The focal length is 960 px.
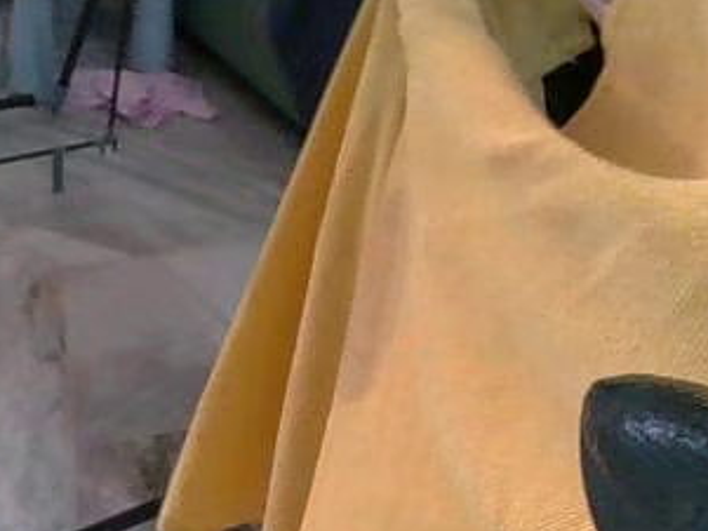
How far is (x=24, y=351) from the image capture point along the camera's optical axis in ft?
3.176

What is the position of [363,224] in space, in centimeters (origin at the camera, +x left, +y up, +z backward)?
(-0.2, 1.2, -28.5)

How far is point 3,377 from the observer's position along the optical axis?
3.064 ft

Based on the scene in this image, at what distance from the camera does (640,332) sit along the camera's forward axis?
148mm

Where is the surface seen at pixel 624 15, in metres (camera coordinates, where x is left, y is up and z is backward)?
(-0.050, 0.047, -0.193)

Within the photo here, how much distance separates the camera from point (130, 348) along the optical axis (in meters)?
1.013

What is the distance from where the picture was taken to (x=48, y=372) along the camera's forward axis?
95.4cm

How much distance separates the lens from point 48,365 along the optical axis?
963 mm

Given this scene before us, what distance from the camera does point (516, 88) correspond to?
0.211 metres

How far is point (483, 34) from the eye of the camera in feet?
0.784
